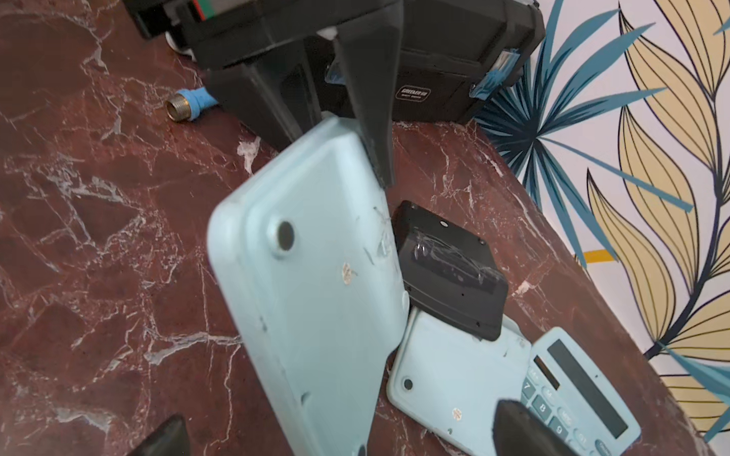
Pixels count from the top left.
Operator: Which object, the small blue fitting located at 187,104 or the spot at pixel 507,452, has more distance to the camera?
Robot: small blue fitting located at 187,104
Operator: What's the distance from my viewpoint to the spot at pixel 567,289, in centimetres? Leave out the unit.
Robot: 50.9
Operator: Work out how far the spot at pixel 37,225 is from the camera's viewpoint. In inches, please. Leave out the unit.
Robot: 9.0
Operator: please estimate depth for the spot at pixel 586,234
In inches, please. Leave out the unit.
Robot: 22.8
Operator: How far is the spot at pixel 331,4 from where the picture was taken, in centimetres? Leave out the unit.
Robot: 10.1
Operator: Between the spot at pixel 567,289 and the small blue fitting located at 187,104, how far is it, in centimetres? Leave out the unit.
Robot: 53.5
